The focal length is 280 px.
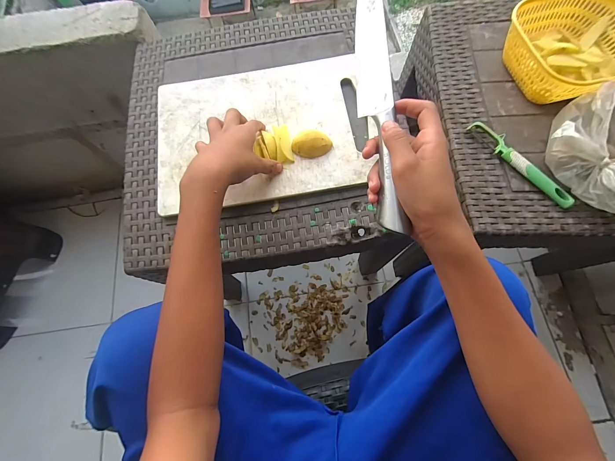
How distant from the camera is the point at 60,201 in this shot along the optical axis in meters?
0.925

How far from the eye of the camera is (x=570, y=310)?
0.768 metres

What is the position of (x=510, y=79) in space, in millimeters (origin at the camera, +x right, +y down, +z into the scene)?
(330, -245, 451)

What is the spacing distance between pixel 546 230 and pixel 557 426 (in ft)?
0.820

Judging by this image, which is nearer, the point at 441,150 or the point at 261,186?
the point at 441,150

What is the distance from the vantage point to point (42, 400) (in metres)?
0.807

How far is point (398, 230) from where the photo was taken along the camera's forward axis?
281 millimetres

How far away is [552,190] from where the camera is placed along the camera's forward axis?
386 mm

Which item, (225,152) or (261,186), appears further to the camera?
(261,186)

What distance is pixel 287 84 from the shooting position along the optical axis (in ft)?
1.504

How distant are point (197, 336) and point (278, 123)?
0.322 m

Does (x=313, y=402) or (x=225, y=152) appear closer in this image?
(x=225, y=152)

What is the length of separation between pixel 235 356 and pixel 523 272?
2.773 feet

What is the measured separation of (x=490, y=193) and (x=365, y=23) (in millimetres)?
280

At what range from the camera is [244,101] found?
0.449 meters

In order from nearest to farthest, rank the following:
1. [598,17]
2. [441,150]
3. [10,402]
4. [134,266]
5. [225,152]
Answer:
[441,150]
[225,152]
[134,266]
[598,17]
[10,402]

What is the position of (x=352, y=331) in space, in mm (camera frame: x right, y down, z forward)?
(124, 280, 768)

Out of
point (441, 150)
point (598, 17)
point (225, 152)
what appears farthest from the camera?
point (598, 17)

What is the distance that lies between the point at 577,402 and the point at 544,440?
0.143 feet

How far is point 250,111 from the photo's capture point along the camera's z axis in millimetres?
442

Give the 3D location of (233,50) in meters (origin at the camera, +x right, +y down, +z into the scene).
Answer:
(-0.133, -0.322, 0.499)

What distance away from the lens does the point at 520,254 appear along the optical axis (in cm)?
81.9

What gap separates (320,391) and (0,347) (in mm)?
990
